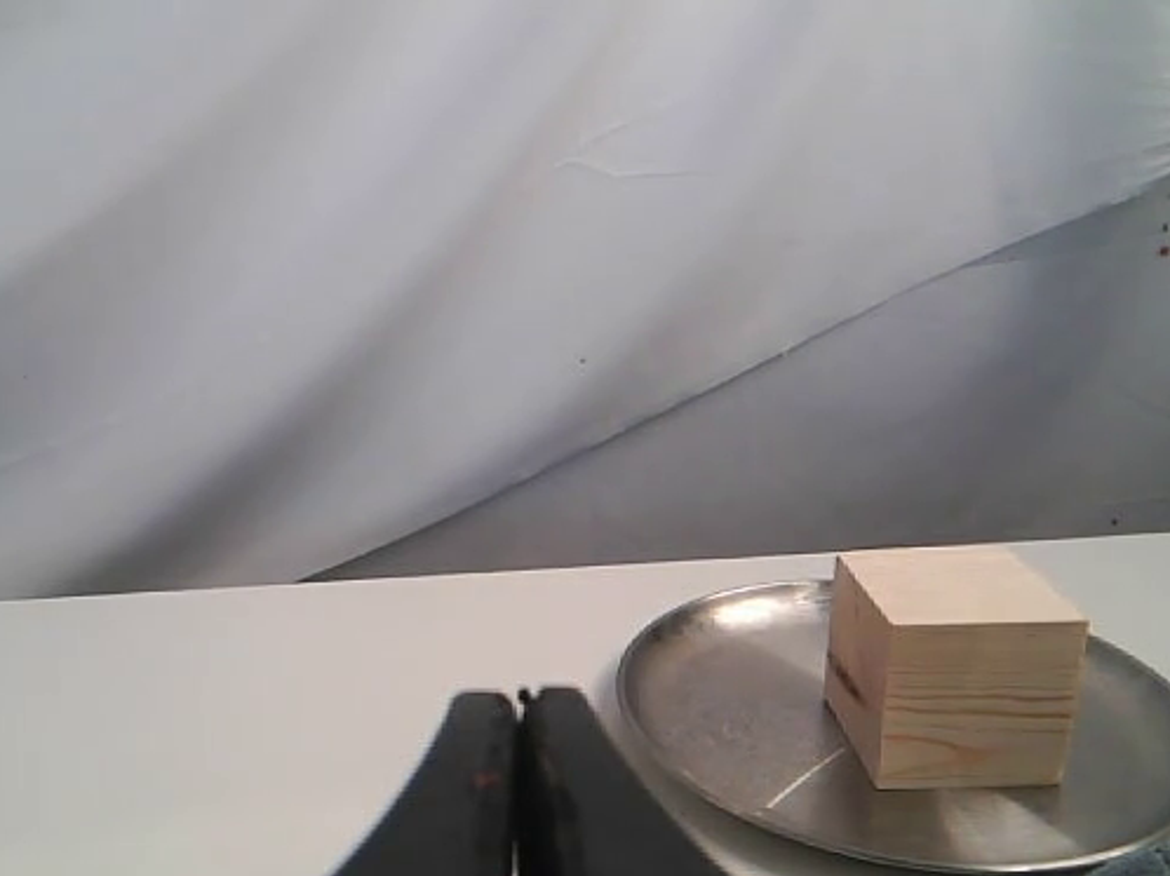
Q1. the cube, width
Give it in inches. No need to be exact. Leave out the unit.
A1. 3

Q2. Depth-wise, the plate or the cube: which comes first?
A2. cube

